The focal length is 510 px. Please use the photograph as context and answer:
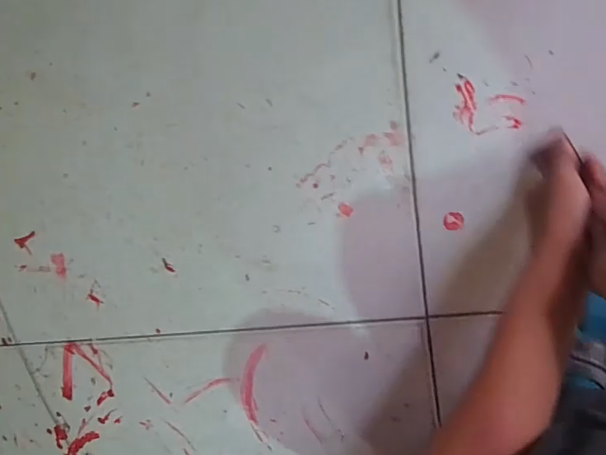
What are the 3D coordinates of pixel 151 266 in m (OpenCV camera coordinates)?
(-0.174, 0.037, 0.556)

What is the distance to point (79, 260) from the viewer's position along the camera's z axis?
58.9 cm

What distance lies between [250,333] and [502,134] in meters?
0.337

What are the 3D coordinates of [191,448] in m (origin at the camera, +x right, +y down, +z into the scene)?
(-0.174, 0.294, 0.657)

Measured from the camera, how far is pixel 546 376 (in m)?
0.312

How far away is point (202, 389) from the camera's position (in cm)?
60.6

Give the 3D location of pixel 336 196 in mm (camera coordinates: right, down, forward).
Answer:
(31, -28, 477)

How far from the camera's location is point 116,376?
64.2 centimetres

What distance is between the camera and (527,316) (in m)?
0.324

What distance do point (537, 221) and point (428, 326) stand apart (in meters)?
0.187

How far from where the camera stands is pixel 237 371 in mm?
582

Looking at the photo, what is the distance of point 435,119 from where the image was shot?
429 millimetres

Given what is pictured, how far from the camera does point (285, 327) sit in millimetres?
544

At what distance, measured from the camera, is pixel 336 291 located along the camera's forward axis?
20.09 inches
